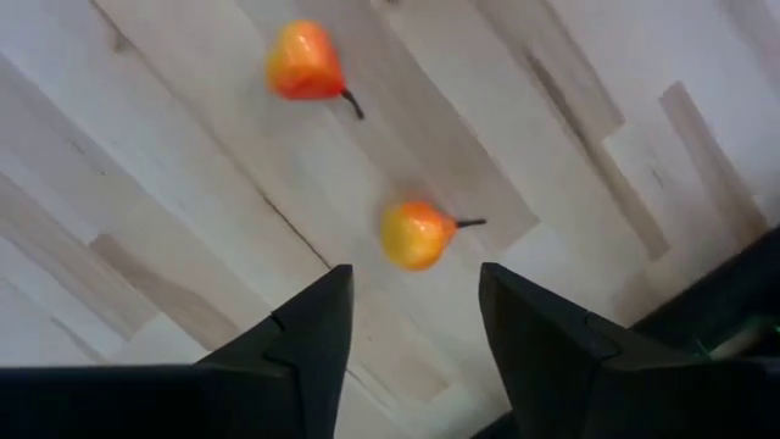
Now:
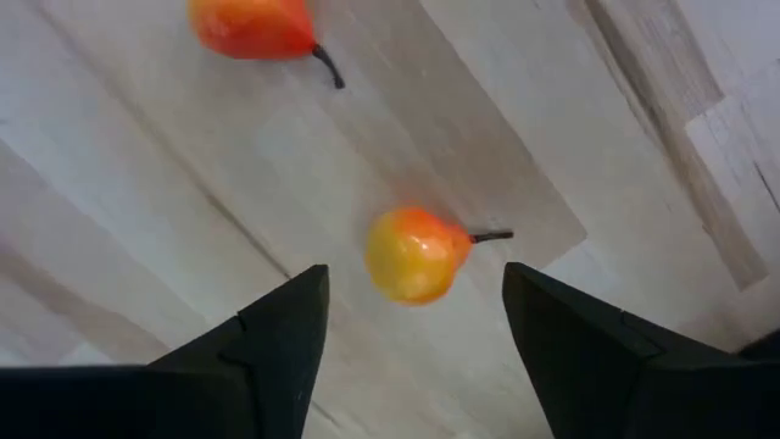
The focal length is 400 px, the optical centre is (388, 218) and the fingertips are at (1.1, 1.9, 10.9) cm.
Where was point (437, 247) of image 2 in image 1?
[431, 229]
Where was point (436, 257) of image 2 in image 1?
[431, 237]
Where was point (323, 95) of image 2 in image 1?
[349, 125]
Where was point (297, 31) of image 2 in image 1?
[335, 82]
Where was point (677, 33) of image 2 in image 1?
[590, 80]
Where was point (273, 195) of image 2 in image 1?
[312, 196]
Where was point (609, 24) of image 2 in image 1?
[544, 72]
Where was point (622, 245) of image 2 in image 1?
[565, 228]
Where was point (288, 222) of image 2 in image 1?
[322, 215]
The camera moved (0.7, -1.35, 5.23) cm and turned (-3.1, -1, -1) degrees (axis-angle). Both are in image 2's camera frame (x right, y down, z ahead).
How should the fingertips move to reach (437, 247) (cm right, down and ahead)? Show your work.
Same point in image 1: (431, 229)
Lens distortion: small
Corrected for the turn = (431, 229) rotated by (3.1, 1, 1) degrees = (438, 208)
Parallax in y = 208 - 247 = -39 px
Pixels from centre = 208 - 218 = -10 px
Depth = (focal length * move down - pixels from centre * move ahead) / parallax = (400 * (-1.35) - (-10) * 5.23) / (-39) = (-540 - (-52.3)) / (-39) = -487.7 / (-39) = 12.5 cm
Right of the camera = (x - centre x) * depth / focal length = (437 - 388) * 12.5 / 400 = 1.5 cm
Down from the camera = (y - centre y) * depth / focal length = (247 - 218) * 12.5 / 400 = 0.9 cm
From the fingertips = (right, down, depth) - fingertips = (1.5, 0.9, 12.5) - (1.1, 1.9, 10.9) = (0.4, -1.0, 1.6) cm
Would the fingertips close on that exact spot? no
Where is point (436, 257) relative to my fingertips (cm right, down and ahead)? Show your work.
Same point in image 1: (431, 237)
Lens distortion: small
Corrected for the turn = (431, 237) rotated by (3.1, 1, 1) degrees = (438, 216)
Parallax in y = 216 - 257 = -41 px
Pixels from centre = 216 - 218 = -2 px
Depth = (focal length * move down - pixels from centre * move ahead) / parallax = (400 * (-1.35) - (-2) * 5.23) / (-41) = (-540 - (-10.46)) / (-41) = -529.54 / (-41) = 12.9 cm
Right of the camera = (x - centre x) * depth / focal length = (436 - 388) * 12.9 / 400 = 1.5 cm
Down from the camera = (y - centre y) * depth / focal length = (257 - 218) * 12.9 / 400 = 1.3 cm
From the fingertips = (right, down, depth) - fingertips = (1.5, 1.3, 12.9) - (1.1, 1.9, 10.9) = (0.4, -0.6, 2.0) cm
Would the fingertips close on that exact spot? no
